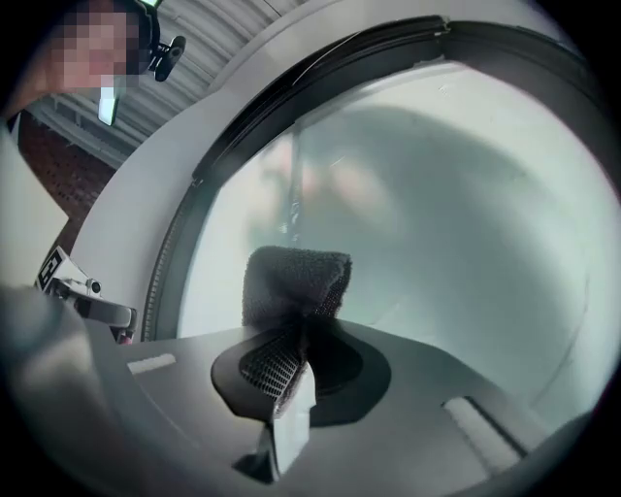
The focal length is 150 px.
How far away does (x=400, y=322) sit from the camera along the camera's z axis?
76mm

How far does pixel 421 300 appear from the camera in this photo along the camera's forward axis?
74 mm

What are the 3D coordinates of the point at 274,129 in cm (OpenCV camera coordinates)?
(-9.3, -30.8, 32.0)

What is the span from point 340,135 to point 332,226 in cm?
15.2

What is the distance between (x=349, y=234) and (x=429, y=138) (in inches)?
5.18

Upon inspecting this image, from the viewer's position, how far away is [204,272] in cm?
27.2

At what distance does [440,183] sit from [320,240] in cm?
11.2

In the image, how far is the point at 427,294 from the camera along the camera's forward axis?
73 millimetres

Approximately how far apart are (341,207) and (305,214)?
0.042 meters

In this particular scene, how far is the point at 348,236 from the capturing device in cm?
11.9

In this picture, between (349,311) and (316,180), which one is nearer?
(349,311)

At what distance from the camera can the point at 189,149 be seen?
0.481 m

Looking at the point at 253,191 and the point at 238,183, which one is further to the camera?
the point at 238,183

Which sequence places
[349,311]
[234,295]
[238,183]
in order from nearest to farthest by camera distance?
[349,311] → [234,295] → [238,183]

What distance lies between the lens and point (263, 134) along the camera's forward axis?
0.330 m

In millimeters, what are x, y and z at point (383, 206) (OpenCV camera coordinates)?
(60, -33, 110)

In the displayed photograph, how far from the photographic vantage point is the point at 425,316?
0.227 ft
